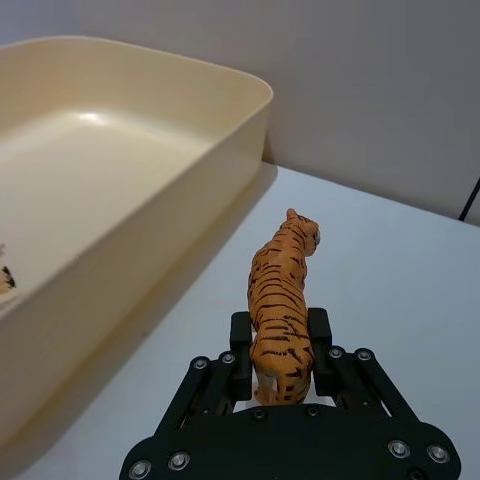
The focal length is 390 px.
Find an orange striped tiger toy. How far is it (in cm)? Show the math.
Pixel: (280, 301)
Edges: (248, 305), (307, 308)
Size in the image = √((307 − 248)² + (308 − 305)²) = 59 px
Real size ≈ 2.5 cm
Depth = focal length × real size / size in the image = 390 × 2.5 / 59 = 16.5 cm
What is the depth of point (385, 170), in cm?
36.6
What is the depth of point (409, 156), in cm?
35.0
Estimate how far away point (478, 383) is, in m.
0.24
